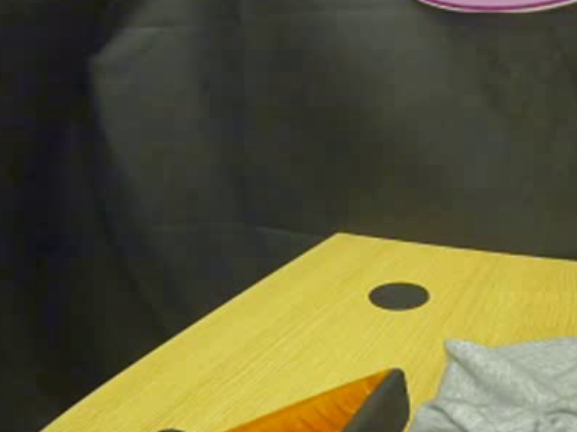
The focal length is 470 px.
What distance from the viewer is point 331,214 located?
591 millimetres

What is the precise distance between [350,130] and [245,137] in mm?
148

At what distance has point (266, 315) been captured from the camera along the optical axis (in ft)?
1.32

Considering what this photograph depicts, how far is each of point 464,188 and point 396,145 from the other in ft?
0.32

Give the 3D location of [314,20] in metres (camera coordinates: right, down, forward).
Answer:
(0.009, -0.255, 0.512)

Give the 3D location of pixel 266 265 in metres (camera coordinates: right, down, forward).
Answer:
(-0.034, 0.077, 0.671)

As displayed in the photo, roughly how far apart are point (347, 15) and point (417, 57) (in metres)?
0.10

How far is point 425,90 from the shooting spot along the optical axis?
1.554ft

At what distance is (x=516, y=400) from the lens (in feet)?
0.77

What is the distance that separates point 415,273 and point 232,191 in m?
0.30

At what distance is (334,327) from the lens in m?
0.37

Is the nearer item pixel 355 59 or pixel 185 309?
pixel 355 59

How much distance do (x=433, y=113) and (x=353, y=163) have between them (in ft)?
0.39

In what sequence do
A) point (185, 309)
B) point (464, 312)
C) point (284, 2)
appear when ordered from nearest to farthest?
point (464, 312) → point (284, 2) → point (185, 309)

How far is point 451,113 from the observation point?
46.6cm

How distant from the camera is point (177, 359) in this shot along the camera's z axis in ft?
1.15

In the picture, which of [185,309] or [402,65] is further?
[185,309]

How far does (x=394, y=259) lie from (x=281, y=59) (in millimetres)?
301

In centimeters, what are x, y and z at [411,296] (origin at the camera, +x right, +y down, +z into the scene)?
(11.0, 8.4, 40.8)

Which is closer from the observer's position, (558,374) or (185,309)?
(558,374)

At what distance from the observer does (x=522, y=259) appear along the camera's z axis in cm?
46.4

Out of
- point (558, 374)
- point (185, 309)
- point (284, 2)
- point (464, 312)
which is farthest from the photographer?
point (185, 309)

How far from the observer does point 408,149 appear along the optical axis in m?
0.51
